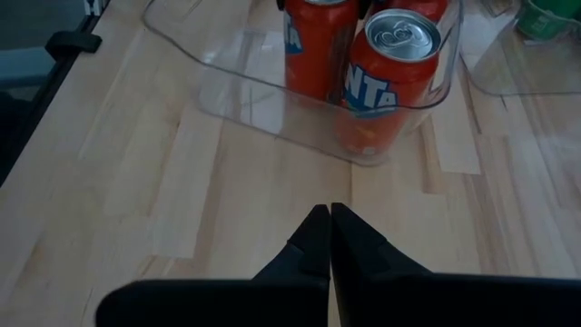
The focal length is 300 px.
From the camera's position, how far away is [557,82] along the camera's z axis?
14.35 inches

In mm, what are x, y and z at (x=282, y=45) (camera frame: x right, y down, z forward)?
(-15, -157, 385)

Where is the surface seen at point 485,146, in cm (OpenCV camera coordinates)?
(20.8, -2.1, 31.8)

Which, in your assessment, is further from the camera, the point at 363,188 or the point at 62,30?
the point at 62,30

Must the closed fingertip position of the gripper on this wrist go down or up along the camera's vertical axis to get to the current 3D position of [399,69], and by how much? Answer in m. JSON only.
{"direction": "up", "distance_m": 0.086}

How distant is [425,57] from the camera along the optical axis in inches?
8.02

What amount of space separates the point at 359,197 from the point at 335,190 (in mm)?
25

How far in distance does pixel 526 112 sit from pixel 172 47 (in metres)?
0.441

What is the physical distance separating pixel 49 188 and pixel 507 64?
0.544m

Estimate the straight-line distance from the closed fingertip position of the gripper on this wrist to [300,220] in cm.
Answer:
16.9

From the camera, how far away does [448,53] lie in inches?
15.05

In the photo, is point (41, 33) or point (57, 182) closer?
point (57, 182)

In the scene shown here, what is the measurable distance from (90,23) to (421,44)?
0.429 meters

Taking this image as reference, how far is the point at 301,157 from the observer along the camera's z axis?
0.307 metres

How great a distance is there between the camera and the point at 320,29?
22.4 cm

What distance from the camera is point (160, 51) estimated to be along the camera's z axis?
37.6cm

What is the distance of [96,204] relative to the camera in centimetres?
27.6

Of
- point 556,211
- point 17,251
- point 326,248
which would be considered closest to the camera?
point 326,248

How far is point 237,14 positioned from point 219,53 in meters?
0.081

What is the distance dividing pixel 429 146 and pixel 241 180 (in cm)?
20.2

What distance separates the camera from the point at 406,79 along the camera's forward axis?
211 mm

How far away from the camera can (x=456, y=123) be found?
333 mm

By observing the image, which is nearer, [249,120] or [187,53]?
[249,120]

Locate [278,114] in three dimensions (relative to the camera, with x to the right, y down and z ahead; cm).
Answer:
(-1.8, -5.8, 33.2)

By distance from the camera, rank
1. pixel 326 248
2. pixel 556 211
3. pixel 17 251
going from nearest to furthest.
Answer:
pixel 326 248 → pixel 17 251 → pixel 556 211

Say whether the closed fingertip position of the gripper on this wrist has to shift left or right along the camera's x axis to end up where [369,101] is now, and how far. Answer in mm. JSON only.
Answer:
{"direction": "right", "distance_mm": 49}

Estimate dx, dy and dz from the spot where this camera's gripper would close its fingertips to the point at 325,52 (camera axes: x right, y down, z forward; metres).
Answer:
(0.015, -0.112, 0.133)
